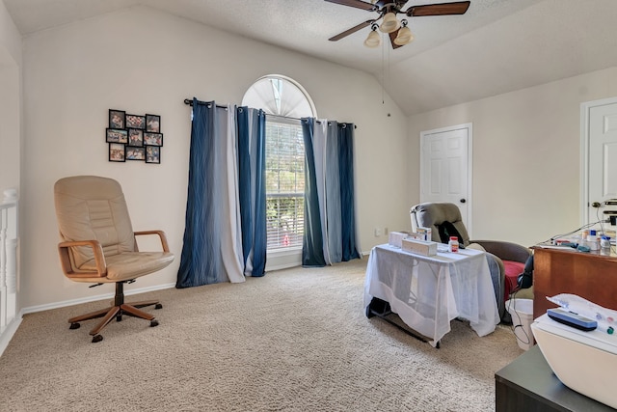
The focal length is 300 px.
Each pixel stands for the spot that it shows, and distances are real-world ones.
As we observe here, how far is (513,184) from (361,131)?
2219 millimetres

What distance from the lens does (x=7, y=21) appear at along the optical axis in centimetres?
215

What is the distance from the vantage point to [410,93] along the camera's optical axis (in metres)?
4.79

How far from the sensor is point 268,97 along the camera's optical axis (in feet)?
12.9

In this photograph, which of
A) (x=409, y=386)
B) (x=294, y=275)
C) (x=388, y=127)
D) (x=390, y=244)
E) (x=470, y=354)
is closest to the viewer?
(x=409, y=386)

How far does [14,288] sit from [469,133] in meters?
5.36

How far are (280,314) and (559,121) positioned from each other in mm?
3920

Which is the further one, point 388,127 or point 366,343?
point 388,127

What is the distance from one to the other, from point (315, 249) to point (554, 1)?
362cm

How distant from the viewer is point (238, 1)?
2871 mm

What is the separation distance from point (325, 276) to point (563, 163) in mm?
3136

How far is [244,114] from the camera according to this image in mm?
3500

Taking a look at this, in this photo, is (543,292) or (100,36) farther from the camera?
(100,36)

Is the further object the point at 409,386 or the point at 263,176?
the point at 263,176

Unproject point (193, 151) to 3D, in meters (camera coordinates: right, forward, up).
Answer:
(-1.25, 3.21, 0.59)

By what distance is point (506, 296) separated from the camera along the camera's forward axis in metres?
2.31

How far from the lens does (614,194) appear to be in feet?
10.4

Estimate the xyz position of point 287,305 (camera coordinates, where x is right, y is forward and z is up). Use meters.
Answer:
(-0.19, 2.71, -0.91)

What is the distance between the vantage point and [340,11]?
3002 millimetres

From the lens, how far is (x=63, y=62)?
2.66m

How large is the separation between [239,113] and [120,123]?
122cm

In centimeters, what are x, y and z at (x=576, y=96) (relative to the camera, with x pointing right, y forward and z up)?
(310, 343, 126)

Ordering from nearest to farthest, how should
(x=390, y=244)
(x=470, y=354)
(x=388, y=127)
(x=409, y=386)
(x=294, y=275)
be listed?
1. (x=409, y=386)
2. (x=470, y=354)
3. (x=390, y=244)
4. (x=294, y=275)
5. (x=388, y=127)
